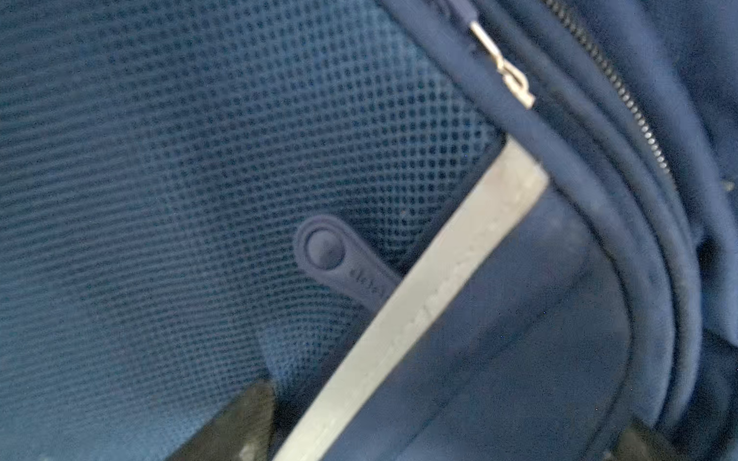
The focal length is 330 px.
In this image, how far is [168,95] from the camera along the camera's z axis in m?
0.078

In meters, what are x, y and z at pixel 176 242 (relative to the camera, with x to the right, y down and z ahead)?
(-0.047, 0.003, 0.090)

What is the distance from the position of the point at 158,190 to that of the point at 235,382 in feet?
0.166

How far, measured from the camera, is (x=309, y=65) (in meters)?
0.071

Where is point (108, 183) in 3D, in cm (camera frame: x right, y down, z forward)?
(-6.1, -1.1, 8.8)

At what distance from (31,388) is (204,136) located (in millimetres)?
84

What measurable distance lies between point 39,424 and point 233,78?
108 mm

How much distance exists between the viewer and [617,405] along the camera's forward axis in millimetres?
72

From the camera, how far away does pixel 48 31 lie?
0.073 metres

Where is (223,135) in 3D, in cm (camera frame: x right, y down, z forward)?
(-3.2, -2.1, 8.0)

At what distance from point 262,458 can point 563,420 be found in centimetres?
8.0

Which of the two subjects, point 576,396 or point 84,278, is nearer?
point 576,396

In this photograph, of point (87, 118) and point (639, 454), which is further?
point (87, 118)

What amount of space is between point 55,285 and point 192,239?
0.039 meters

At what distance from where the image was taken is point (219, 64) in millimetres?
74

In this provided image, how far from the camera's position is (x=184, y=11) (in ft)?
0.231

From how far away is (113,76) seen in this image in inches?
3.03

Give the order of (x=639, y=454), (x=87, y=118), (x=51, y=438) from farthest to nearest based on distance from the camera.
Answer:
(x=51, y=438), (x=87, y=118), (x=639, y=454)

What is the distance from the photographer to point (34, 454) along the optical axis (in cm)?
11.4

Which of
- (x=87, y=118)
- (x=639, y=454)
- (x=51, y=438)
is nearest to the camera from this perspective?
(x=639, y=454)

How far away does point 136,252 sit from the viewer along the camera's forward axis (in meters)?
0.093

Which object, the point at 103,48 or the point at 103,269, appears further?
the point at 103,269
